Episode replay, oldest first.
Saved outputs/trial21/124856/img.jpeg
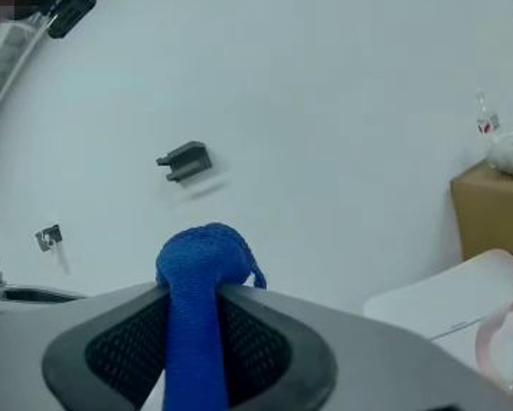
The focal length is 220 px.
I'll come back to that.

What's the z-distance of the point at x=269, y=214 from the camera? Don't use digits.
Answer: Seventy-six centimetres.
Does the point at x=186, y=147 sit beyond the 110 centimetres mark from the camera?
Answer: No.
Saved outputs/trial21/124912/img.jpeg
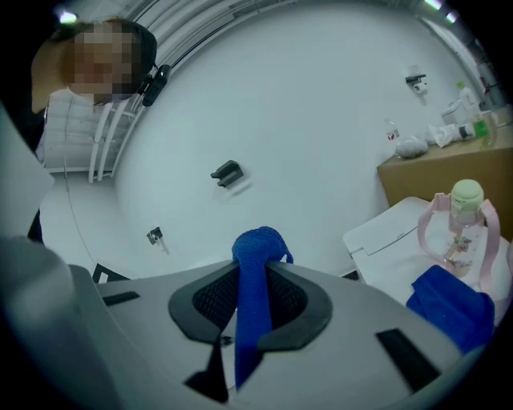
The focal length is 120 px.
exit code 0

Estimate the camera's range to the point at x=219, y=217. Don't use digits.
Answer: Eighty-four centimetres.
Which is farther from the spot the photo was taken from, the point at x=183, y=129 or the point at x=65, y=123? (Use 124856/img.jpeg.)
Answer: The point at x=65, y=123.
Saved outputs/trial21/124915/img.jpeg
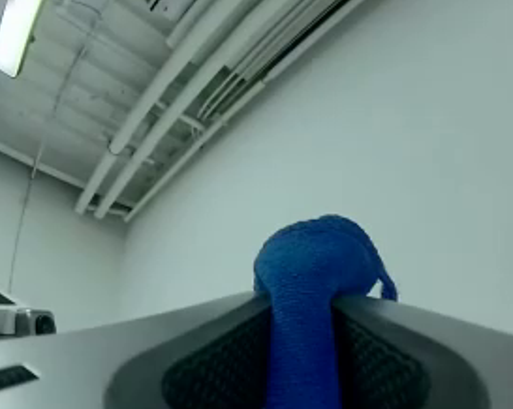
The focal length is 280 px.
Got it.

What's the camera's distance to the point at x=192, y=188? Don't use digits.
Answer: One hundred eighty-three centimetres.
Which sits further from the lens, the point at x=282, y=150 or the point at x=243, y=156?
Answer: The point at x=243, y=156.
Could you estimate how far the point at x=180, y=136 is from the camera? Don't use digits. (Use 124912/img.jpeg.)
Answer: Eighty-seven centimetres.
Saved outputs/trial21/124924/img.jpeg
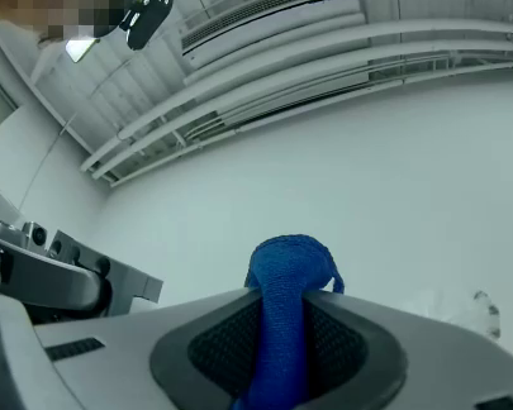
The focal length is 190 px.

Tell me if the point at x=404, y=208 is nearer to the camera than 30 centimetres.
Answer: No.
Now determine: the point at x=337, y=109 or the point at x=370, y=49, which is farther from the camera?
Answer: The point at x=337, y=109.
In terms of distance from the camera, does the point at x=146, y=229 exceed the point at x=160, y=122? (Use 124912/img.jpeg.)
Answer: Yes.
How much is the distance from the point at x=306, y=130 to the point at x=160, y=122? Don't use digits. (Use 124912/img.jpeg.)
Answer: One hundred thirty-nine centimetres.
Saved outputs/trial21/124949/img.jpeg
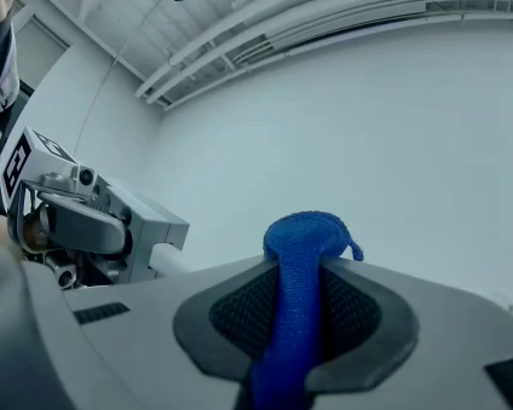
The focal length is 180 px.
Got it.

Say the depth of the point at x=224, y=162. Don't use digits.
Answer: One hundred twenty-four centimetres.
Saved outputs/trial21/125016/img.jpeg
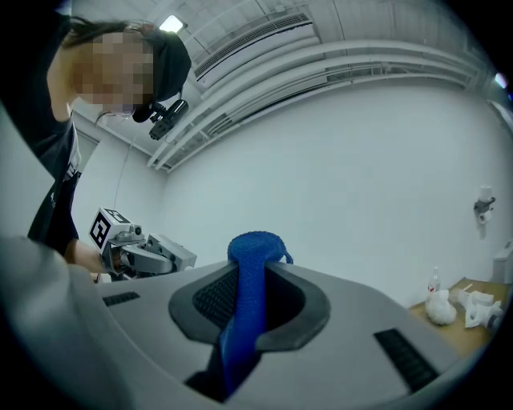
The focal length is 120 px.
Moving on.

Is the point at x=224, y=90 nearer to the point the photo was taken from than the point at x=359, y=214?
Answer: No.
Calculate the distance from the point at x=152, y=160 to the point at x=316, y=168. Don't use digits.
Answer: Two hundred fifty-eight centimetres.
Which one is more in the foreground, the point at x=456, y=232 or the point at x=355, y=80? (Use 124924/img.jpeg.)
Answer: The point at x=456, y=232.
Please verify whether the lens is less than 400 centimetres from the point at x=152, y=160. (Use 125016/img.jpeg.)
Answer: Yes.
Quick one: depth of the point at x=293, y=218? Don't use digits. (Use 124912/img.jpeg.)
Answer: Seventy centimetres.
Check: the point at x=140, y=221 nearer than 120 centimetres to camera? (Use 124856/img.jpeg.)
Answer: Yes.
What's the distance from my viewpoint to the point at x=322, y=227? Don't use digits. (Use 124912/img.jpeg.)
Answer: Sixty-five centimetres.
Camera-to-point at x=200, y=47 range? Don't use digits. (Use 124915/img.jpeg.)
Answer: One hundred thirty-three centimetres.
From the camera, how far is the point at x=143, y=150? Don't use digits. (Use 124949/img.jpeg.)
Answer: Two hundred nineteen centimetres.
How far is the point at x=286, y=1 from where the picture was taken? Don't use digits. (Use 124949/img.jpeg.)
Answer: Seventy-five centimetres.
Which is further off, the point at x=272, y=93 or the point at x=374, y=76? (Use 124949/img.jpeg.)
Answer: The point at x=272, y=93.
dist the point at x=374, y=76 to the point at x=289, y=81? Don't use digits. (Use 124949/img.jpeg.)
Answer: Sixty centimetres.
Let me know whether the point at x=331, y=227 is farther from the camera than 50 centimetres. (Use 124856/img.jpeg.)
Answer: Yes.
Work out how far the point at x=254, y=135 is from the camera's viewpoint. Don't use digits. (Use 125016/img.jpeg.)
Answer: One hundred twenty-three centimetres.
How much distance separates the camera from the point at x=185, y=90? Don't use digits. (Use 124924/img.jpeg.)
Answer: One hundred twenty-six centimetres.
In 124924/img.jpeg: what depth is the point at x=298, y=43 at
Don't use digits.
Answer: Ninety-four centimetres.
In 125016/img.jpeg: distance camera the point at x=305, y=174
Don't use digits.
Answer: Eighty-one centimetres.
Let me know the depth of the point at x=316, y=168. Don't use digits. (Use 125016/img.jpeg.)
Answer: Seventy-eight centimetres.
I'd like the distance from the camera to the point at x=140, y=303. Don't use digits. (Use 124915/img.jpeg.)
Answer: One hundred ninety-one centimetres.
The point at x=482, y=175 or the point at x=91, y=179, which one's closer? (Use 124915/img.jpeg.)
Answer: The point at x=482, y=175.
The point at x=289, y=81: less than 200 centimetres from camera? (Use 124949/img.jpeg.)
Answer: Yes.
